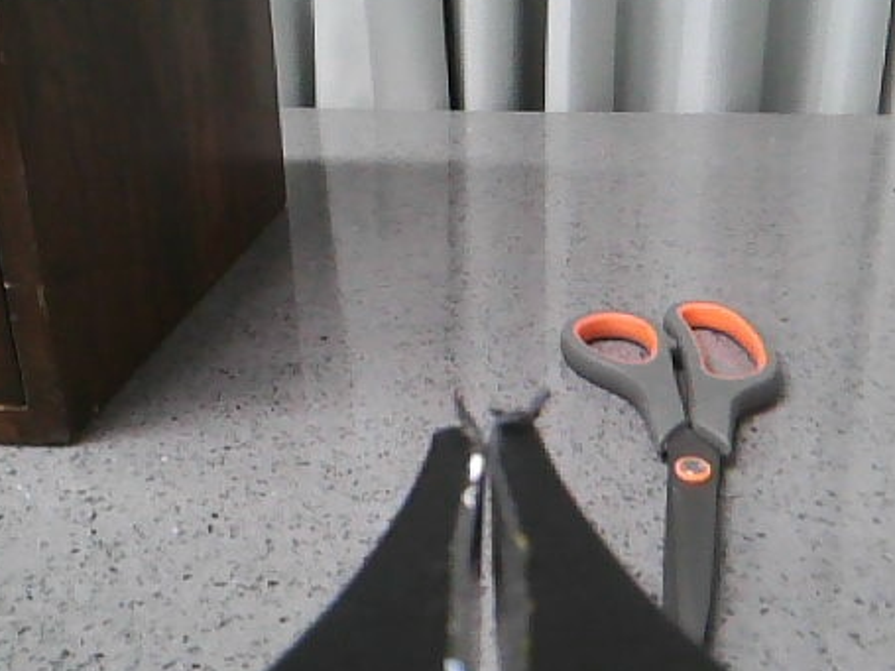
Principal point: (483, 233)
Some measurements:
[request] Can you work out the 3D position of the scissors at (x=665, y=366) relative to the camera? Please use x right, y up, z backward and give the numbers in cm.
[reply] (6.4, -4.7, -33.6)
